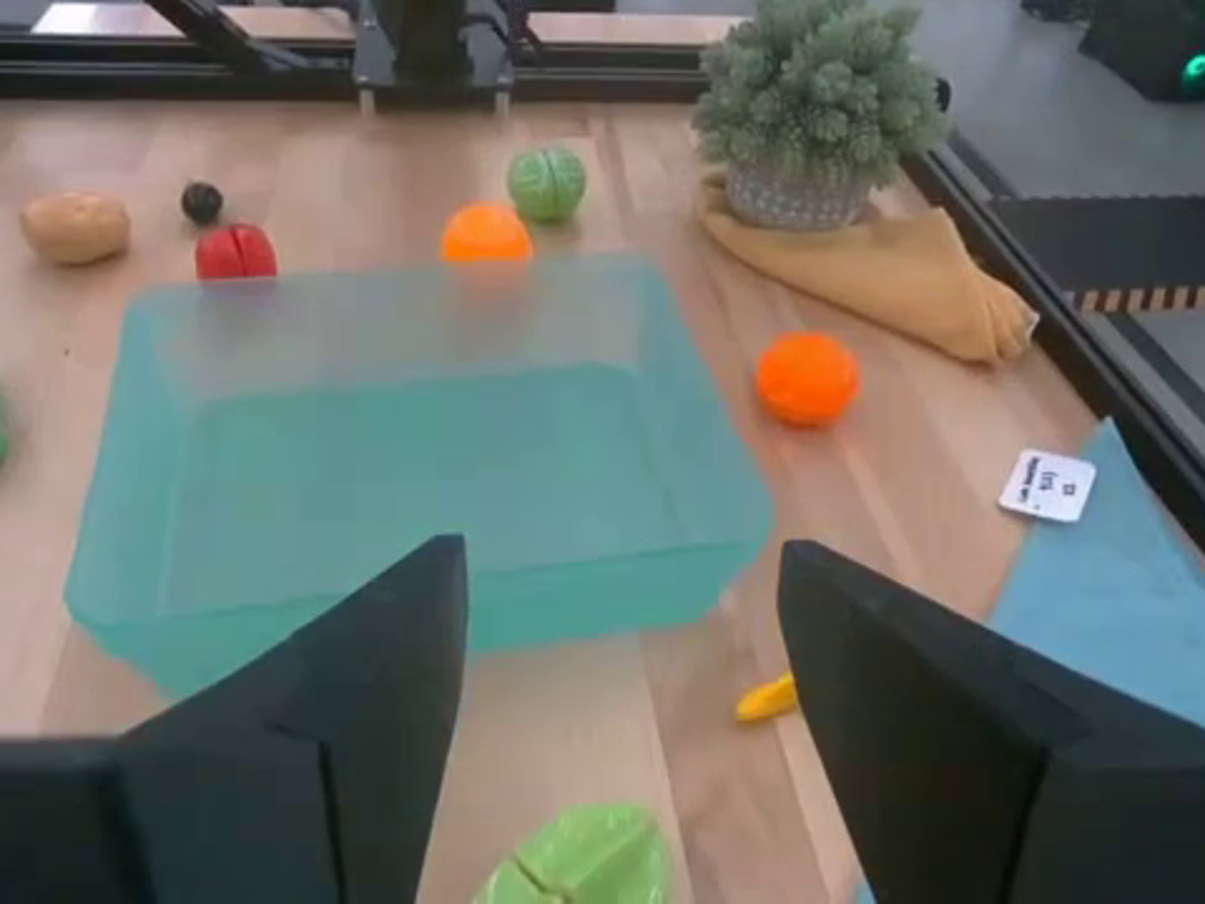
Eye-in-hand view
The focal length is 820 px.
the green ridged toy fruit at <548, 172> physical width: 4.9 centimetres
the light-blue cloth at <1113, 603> or the green ridged toy fruit at <548, 172> nearer camera: the light-blue cloth
est. distance the light-blue cloth at <1113, 603> to the green ridged toy fruit at <548, 172>: 39.2 centimetres
